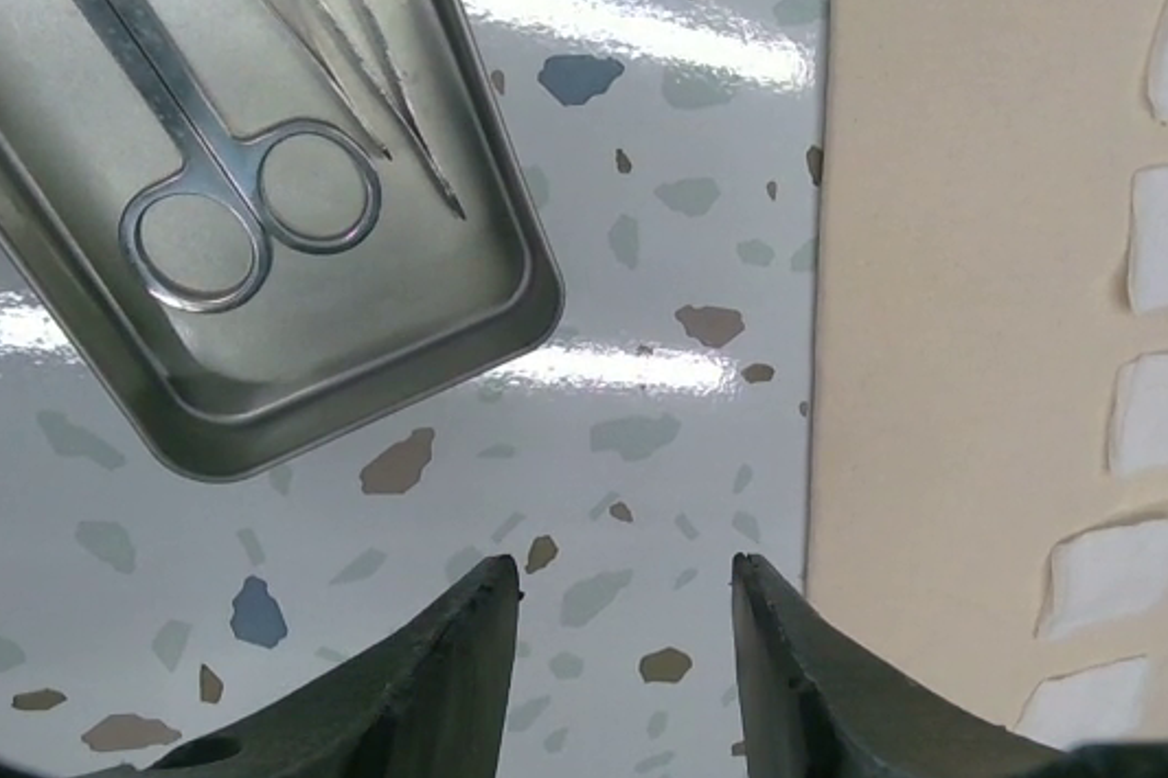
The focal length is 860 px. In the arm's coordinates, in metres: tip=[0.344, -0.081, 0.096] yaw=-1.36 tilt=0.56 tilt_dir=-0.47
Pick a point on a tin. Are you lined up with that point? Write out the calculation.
Tin: pixel (353, 362)
Spot straight below the gripper: (518, 396)
Offset right in the picture ≈ -0.039 m
Offset up in the picture ≈ 0.014 m
Picture right, in the arm's axes = (cos(yaw), sin(yaw)) = (cos(-1.36), sin(-1.36)) = (0.209, -0.978)
Picture up, in the arm's axes = (-sin(yaw), cos(yaw)) = (0.978, 0.209)
Move = offset right × picture right + offset up × picture up = -0.039 × (0.209, -0.978) + 0.014 × (0.978, 0.209) = (0.006, 0.041) m
New position = tip + move = (0.344, -0.081) + (0.006, 0.041) = (0.350, -0.040) m
Length of the move = √(0.006² + 0.041²) = 0.041 m
Lined up (within 0.02 m)? 0.041 ≥ 0.02, so no
